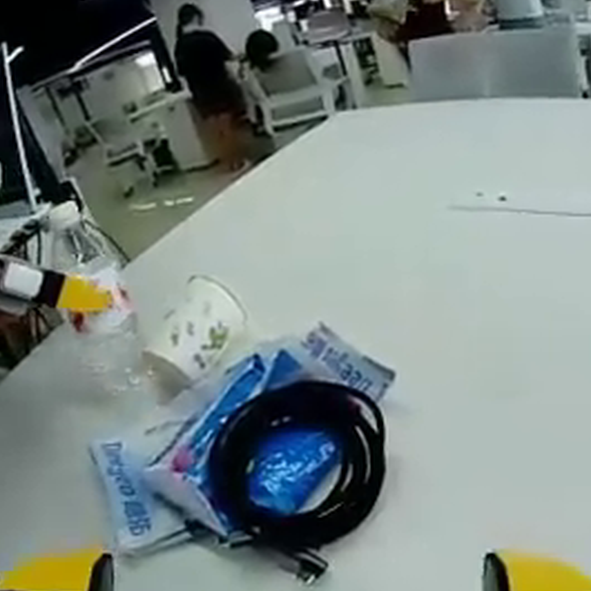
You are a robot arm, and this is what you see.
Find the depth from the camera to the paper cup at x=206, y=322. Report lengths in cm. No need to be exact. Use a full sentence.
Seen from the camera, the paper cup at x=206, y=322 lies at a depth of 38 centimeters.
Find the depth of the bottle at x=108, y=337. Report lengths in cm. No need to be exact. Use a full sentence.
Seen from the camera, the bottle at x=108, y=337 lies at a depth of 38 centimeters.
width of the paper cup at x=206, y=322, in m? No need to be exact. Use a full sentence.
To grasp the paper cup at x=206, y=322, the gripper must open about 0.06 meters.
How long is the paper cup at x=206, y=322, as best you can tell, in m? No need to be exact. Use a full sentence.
End to end, the paper cup at x=206, y=322 spans about 0.09 meters.
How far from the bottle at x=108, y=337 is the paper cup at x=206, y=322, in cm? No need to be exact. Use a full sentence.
Taking depth into account, the paper cup at x=206, y=322 and the bottle at x=108, y=337 are 9 centimeters apart.
